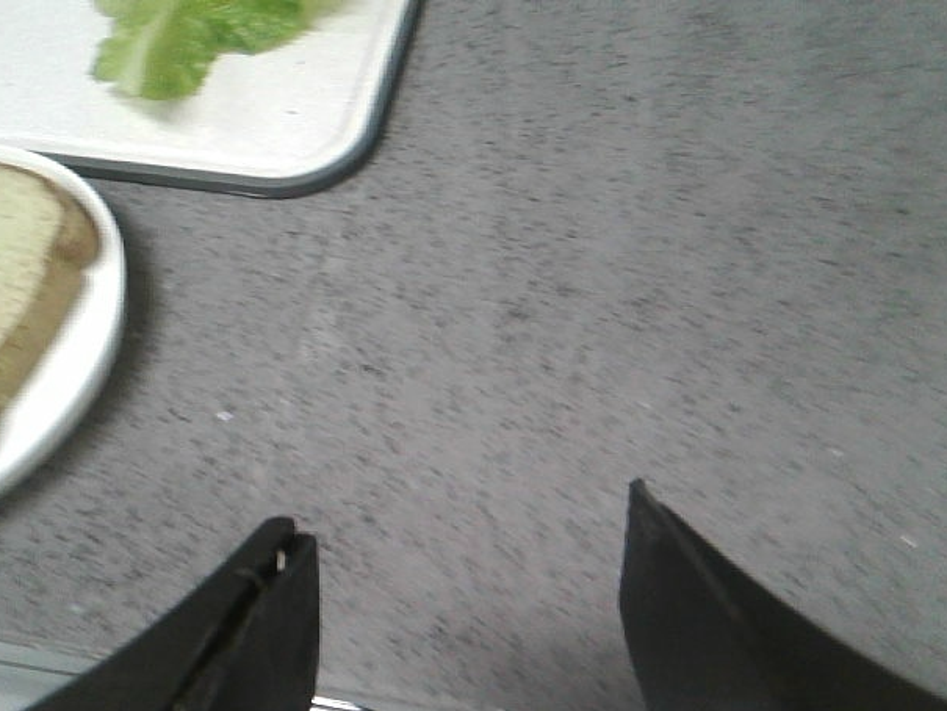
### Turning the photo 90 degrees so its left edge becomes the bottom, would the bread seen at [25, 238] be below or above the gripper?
Below.

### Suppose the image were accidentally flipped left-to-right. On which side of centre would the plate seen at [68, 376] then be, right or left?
Right.

